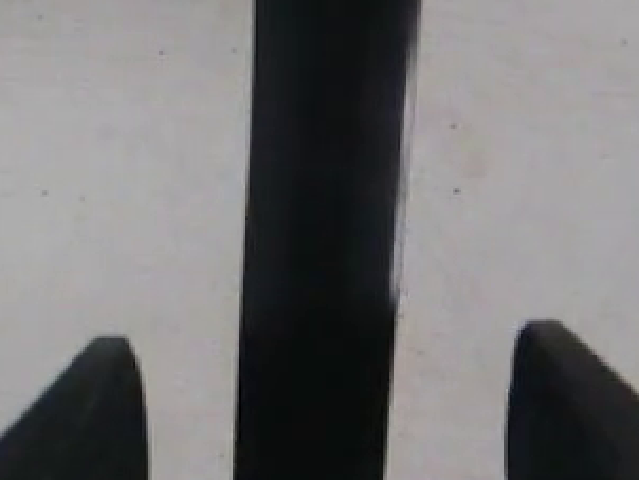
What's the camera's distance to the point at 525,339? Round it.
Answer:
Estimated at 11 centimeters.
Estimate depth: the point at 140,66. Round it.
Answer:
About 19 centimeters from the camera.
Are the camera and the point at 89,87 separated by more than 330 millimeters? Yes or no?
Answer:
No
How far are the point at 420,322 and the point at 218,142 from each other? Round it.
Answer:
5 centimeters or so.
